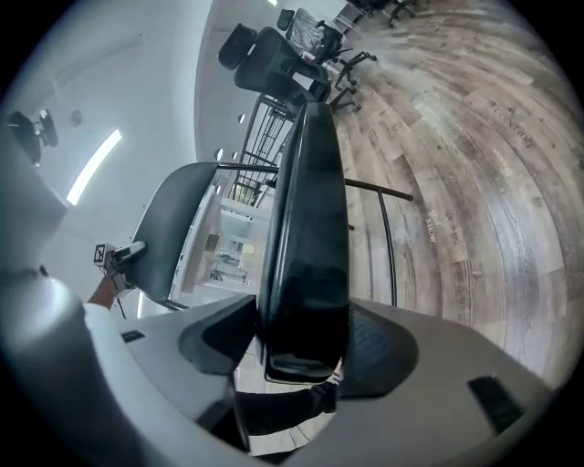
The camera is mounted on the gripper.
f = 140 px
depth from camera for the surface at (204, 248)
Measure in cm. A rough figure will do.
Relative to the camera, the surface at (204, 248) sits at a depth of 68 cm.

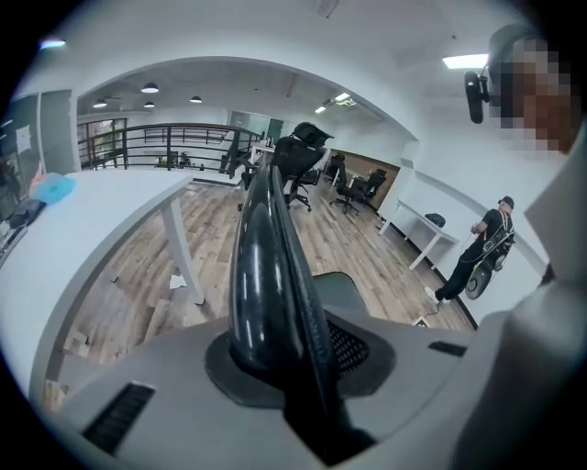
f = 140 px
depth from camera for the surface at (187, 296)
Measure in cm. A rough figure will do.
Relative to the camera, the surface at (187, 296) sits at a depth of 74 cm.

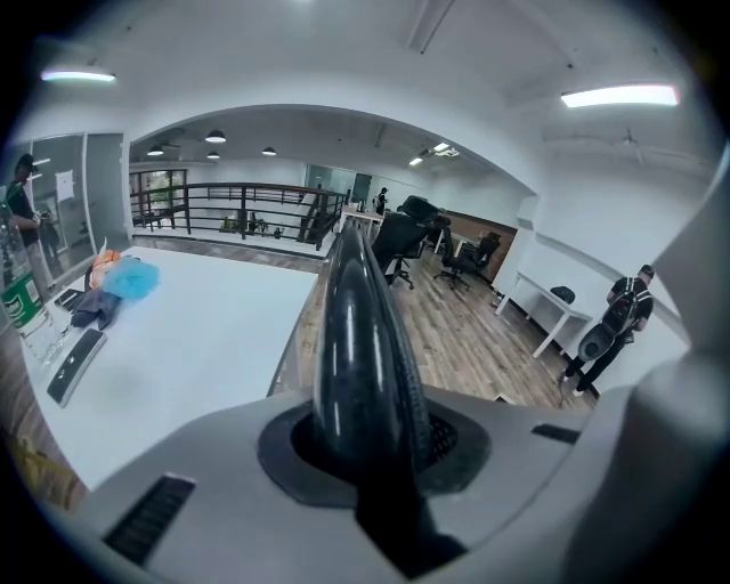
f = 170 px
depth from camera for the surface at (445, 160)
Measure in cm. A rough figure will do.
Relative to the camera, the surface at (445, 160) sits at a depth of 452 cm.

